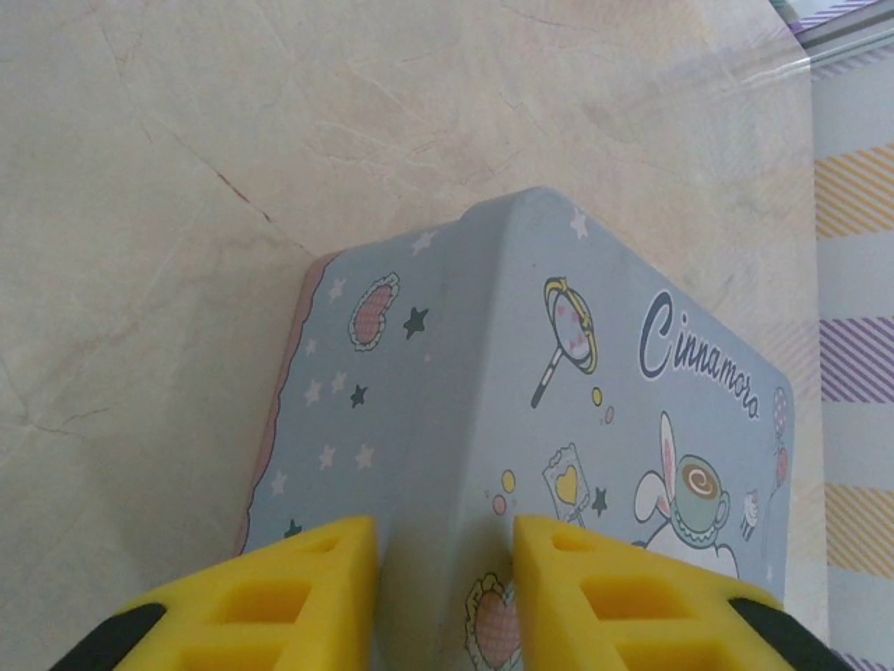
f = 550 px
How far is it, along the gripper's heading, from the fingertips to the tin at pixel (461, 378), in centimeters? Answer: 1.1 centimeters more.
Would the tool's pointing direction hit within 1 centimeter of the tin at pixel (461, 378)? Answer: no
